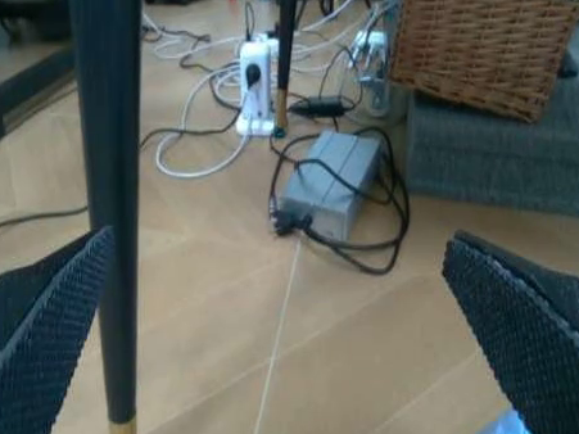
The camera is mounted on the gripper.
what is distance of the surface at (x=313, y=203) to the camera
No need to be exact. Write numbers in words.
Seventy-six centimetres
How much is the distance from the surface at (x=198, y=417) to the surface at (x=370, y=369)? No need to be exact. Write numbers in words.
Twenty-three centimetres
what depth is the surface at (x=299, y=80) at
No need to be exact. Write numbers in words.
One hundred thirty-four centimetres
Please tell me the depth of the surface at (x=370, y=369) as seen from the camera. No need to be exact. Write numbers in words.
Fifty-six centimetres
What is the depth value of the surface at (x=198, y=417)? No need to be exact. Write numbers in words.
Fifty centimetres
